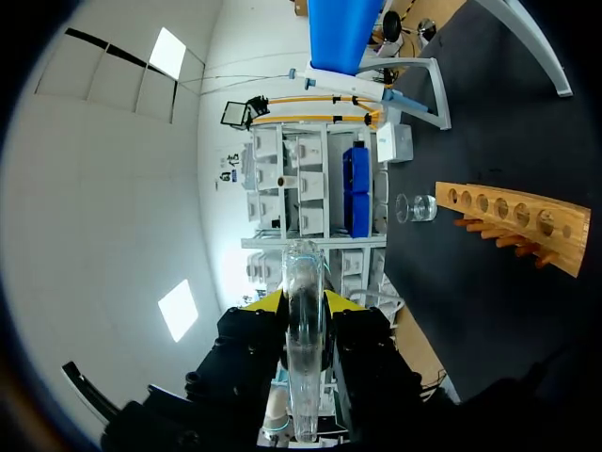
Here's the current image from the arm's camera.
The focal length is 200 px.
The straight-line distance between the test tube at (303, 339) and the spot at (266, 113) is 224.6 cm.
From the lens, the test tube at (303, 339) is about 11.2 cm away.
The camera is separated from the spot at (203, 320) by 233.7 cm.
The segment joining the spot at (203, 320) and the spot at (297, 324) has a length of 299.9 cm.
